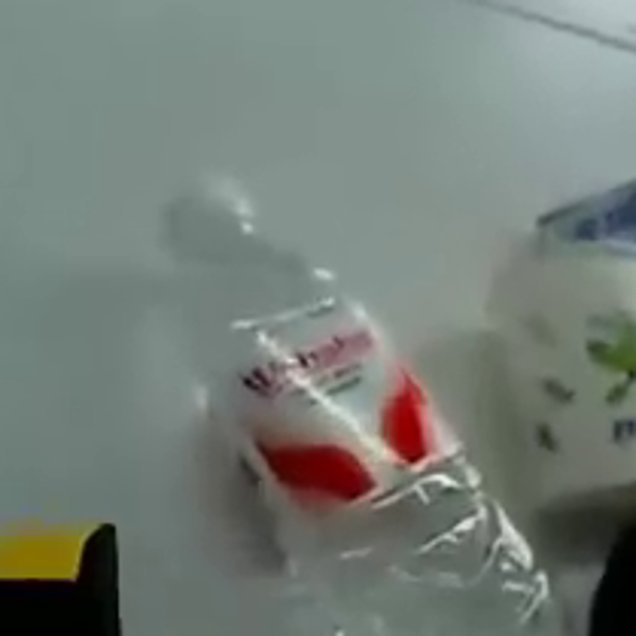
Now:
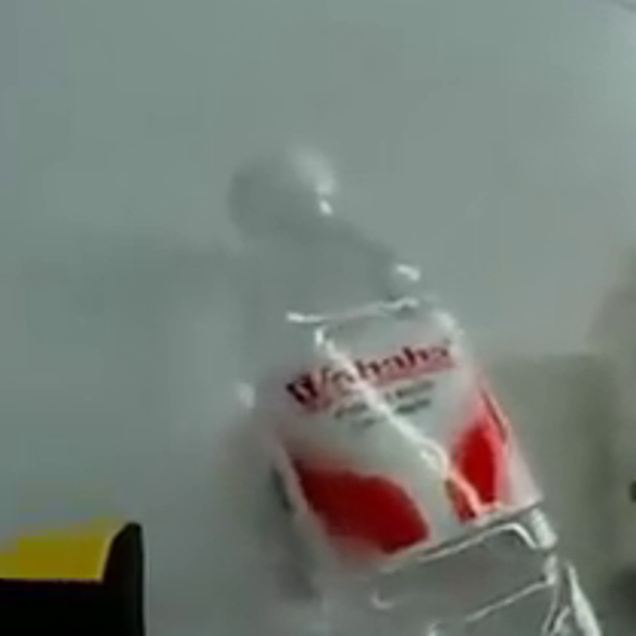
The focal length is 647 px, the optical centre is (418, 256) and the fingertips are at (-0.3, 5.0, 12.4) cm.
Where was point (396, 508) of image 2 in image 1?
[346, 468]
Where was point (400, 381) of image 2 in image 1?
[334, 365]
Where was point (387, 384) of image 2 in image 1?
[325, 369]
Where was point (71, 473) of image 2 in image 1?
[41, 481]
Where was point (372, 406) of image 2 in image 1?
[309, 390]
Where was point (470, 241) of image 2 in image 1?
[371, 239]
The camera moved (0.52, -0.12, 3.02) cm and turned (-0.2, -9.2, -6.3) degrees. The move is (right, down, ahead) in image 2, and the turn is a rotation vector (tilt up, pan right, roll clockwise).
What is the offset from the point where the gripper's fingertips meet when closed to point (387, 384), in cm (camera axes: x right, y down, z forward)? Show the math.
In image 1: (325, 369)
Lens distortion: too large to triangulate
Depth ≈ 13.4 cm
Right of the camera = (x - centre x) × depth / focal length = (387 - 418) × 13.4 / 647 = -0.6 cm
Down from the camera = (y - centre y) × depth / focal length = (384 - 256) × 13.4 / 647 = 2.7 cm
Offset = (right, down, depth) - fingertips = (-0.6, 2.7, 13.4) - (-0.3, 5.0, 12.4) = (-0.3, -2.3, 1.0) cm
If I closed now, would that point be between the fingertips? no
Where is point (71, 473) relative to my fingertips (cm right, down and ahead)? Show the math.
In image 1: (41, 481)
Lens distortion: too large to triangulate
Depth ≈ 14.8 cm
Right of the camera ≈ -9.3 cm
Down from the camera ≈ 5.8 cm
Offset = (right, down, depth) - fingertips = (-9.3, 5.8, 14.8) - (-0.3, 5.0, 12.4) = (-9.0, 0.8, 2.4) cm
If I closed now, would that point be between the fingertips? no
